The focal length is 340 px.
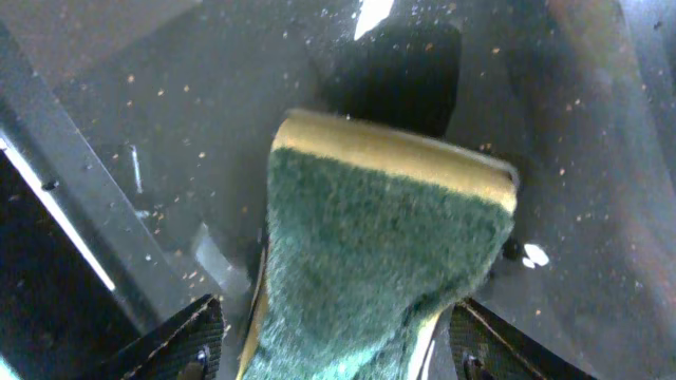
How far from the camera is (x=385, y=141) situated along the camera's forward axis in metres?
0.077

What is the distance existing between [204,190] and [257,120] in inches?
1.13

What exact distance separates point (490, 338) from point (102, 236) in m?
0.121

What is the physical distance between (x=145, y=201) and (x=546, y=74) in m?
0.123

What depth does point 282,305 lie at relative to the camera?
88 millimetres

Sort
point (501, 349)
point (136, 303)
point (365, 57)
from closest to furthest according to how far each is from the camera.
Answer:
point (501, 349), point (365, 57), point (136, 303)

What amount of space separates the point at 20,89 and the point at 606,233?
180 mm

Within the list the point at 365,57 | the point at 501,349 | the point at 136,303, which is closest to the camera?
the point at 501,349

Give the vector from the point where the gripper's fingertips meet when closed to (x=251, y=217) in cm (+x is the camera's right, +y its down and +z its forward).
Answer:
(-2.6, -2.6, 1.3)

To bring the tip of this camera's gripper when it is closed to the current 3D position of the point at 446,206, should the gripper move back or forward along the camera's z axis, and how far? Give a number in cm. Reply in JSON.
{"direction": "back", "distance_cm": 2.3}

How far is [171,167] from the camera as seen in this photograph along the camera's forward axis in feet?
0.349

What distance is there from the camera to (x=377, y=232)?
0.246ft

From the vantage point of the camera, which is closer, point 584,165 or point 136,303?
point 584,165

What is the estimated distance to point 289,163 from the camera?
75 millimetres

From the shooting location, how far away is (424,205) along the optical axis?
0.072 meters

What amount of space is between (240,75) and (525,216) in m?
0.090

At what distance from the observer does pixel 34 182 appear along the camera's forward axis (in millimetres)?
109

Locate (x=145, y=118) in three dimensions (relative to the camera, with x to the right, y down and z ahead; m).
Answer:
(-0.057, -0.021, 0.103)

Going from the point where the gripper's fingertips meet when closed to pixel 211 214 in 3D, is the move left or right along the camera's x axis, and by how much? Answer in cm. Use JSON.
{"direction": "left", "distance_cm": 3.9}

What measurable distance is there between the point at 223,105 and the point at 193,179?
0.085 feet

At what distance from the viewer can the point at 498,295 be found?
0.347ft

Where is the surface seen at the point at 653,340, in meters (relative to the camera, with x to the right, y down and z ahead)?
(0.097, 0.046, 0.103)

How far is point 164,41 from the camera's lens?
9.5cm

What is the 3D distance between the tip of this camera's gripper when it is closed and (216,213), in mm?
49

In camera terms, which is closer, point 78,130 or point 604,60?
point 604,60

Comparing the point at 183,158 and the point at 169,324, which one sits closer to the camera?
the point at 169,324

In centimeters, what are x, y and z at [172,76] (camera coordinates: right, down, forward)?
(-4.7, -3.2, 9.8)
